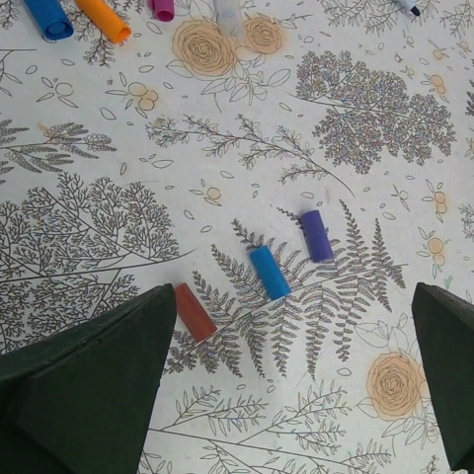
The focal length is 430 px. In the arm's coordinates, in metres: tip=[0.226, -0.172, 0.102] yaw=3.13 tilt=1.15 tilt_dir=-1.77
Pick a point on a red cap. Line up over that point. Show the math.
Red cap: at (197, 314)
Going straight down, the gripper lands at: (229, 313)
Offset right in the picture ~ -0.018 m
Offset up in the picture ~ -0.001 m
Picture right, in the arm's axes = (cos(yaw), sin(yaw)) = (cos(3.13), sin(3.13)) = (-1.000, 0.012)
Picture up, in the arm's axes = (-sin(yaw), cos(yaw)) = (-0.012, -1.000)
Move = offset right * picture right + offset up * picture up = -0.018 * (-1.000, 0.012) + (-0.001) * (-0.012, -1.000) = (0.018, 0.001) m
Goal = tip + move = (0.226, -0.172) + (0.018, 0.001) = (0.244, -0.171) m
Distance to move = sqrt(0.018**2 + 0.001**2) = 0.018 m
Lined up before the move (within 0.02 m)? 0.018 < 0.02, so yes
